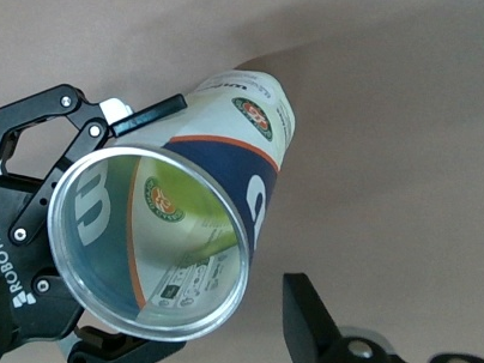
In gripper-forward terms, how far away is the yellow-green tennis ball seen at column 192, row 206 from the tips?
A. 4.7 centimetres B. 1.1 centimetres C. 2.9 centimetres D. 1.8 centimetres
C.
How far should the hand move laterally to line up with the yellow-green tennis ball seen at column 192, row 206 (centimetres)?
1.7 centimetres to the right
